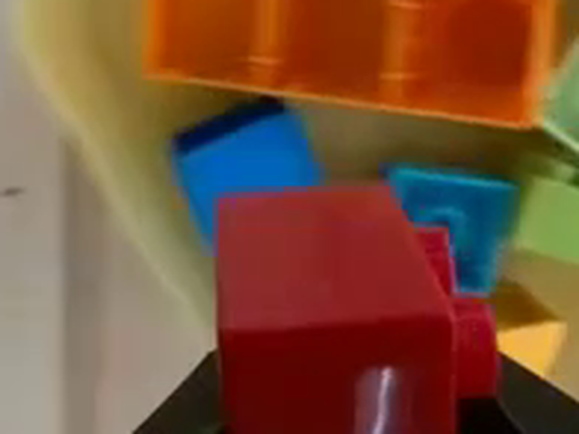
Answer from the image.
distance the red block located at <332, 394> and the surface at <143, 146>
17.2 centimetres
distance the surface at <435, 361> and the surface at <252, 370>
1.6 centimetres
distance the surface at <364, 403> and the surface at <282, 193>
3.2 centimetres
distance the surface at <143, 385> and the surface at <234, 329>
20.7 centimetres
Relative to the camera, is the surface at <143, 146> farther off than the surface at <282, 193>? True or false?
true
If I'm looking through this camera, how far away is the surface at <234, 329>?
8.0 centimetres
